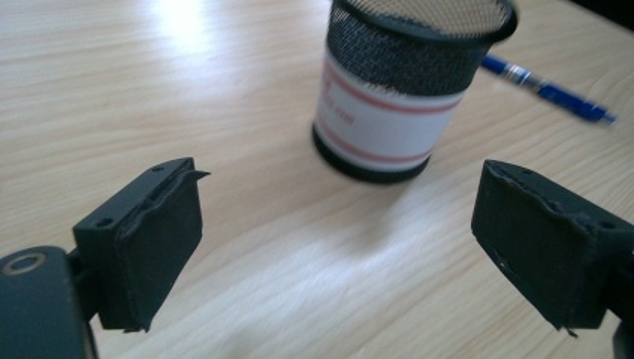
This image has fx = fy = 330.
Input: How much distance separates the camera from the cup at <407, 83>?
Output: Roughly 0.151 meters.
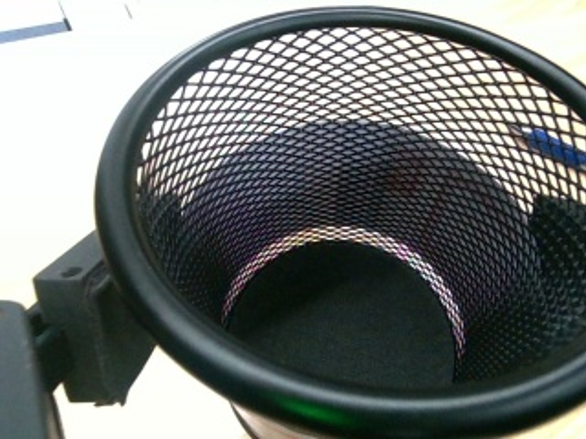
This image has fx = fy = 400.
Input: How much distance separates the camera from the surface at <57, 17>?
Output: Roughly 0.372 meters.
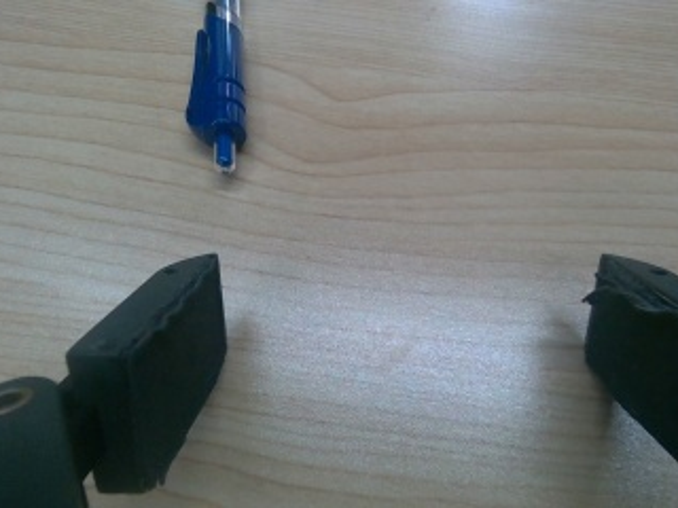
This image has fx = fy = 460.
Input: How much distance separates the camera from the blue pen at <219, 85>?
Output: Roughly 0.131 meters.
